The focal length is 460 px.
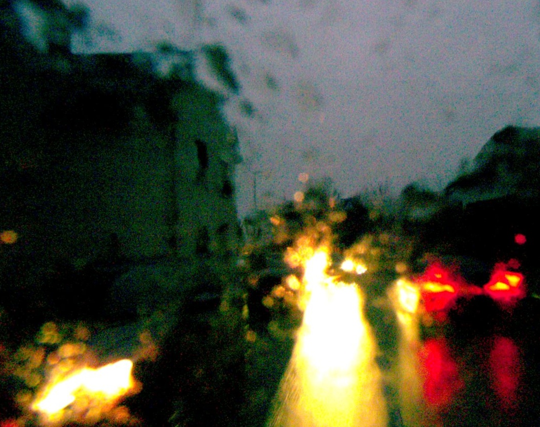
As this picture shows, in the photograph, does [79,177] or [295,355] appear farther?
[79,177]

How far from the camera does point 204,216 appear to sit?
16.2 m

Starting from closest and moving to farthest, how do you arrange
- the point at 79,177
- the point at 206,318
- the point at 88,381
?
the point at 88,381
the point at 206,318
the point at 79,177

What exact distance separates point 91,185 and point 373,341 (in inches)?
374

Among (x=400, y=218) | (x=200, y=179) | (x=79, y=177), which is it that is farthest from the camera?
(x=400, y=218)

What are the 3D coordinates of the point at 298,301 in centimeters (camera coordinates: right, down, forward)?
(86, 257, 1352)

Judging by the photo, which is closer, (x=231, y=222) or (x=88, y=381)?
(x=88, y=381)

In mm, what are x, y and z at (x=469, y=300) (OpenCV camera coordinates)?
(3498, 1506, 7565)

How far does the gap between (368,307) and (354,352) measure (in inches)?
250

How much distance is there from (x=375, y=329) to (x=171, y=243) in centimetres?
655

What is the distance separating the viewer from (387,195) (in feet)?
149

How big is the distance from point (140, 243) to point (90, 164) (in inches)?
103

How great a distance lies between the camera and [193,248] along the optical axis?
48.7 feet

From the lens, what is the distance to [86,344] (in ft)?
12.2

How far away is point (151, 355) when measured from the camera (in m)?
3.43

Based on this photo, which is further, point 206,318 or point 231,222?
point 231,222

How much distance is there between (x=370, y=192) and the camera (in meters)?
47.8

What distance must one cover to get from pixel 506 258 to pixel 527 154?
1869 cm

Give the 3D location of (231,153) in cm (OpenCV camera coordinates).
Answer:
(-152, -250, 2085)

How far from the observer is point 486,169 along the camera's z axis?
32344 millimetres

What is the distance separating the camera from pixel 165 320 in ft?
15.5

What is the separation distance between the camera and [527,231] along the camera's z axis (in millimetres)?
12958

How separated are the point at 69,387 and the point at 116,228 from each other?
11.5 metres
